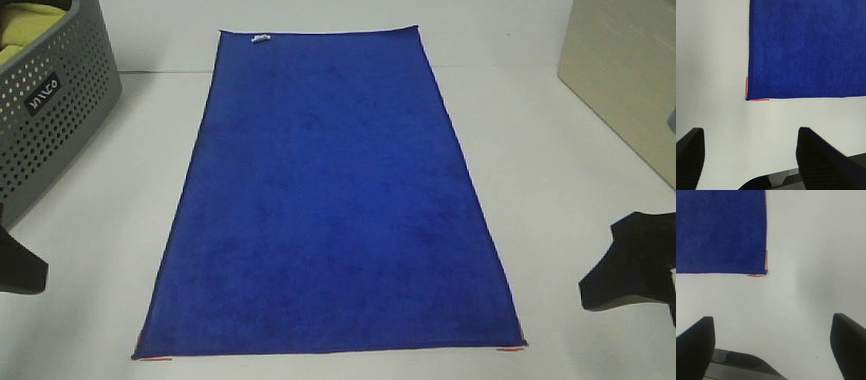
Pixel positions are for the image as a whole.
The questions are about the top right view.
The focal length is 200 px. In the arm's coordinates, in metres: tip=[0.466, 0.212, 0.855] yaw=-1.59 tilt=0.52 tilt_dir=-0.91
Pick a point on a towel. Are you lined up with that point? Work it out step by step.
Towel: at (817, 45)
Going straight down, the gripper lands at: (705, 111)
Gap right in the picture ~ 0.169 m
Gap up in the picture ~ 0.091 m
Picture right, in the arm's axes = (cos(yaw), sin(yaw)) = (cos(-1.59), sin(-1.59)) = (-0.019, -1.000)
Picture up, in the arm's axes = (-sin(yaw), cos(yaw)) = (1.000, -0.019)
Move = gap right * picture right + gap up * picture up = 0.169 * (-0.019, -1.000) + 0.091 * (1.000, -0.019) = (0.088, -0.171) m
Target = tip + move = (0.466, 0.212) + (0.088, -0.171) = (0.554, 0.041) m
Distance to move = sqrt(0.088**2 + (-0.171)**2) = 0.192 m
Lined up (within 0.02 m)? 0.192 >= 0.02, so no
